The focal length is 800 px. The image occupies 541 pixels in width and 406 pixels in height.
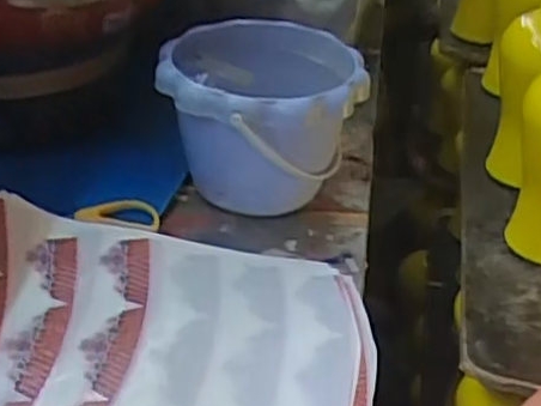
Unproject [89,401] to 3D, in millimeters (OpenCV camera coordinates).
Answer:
(-106, 116, 462)

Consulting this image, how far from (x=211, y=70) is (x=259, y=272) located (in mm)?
173

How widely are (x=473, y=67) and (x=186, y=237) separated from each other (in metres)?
0.724

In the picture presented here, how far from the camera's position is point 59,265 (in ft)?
1.836

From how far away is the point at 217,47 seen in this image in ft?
2.186

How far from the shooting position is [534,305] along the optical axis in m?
0.685

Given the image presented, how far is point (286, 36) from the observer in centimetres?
68.0

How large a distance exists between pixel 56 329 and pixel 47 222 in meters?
0.103

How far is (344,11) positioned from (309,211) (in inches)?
12.78

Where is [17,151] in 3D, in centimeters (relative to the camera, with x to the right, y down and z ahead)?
(-21.1, -4.3, 66.7)

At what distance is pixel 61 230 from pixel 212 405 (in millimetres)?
192

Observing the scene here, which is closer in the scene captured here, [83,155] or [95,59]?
[95,59]

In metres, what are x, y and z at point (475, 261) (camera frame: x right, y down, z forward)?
(0.189, 0.054, 0.734)

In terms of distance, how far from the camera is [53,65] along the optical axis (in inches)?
24.79

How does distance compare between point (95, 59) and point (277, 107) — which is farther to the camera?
point (95, 59)

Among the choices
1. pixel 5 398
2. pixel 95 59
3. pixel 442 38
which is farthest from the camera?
pixel 442 38

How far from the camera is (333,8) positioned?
0.867m

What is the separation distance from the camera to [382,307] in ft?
4.043

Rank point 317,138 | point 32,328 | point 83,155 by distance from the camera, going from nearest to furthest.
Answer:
point 32,328 < point 317,138 < point 83,155

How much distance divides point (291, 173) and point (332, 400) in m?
0.188

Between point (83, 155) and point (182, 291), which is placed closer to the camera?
point (182, 291)

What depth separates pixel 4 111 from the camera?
0.648m

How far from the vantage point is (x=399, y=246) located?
48.61 inches
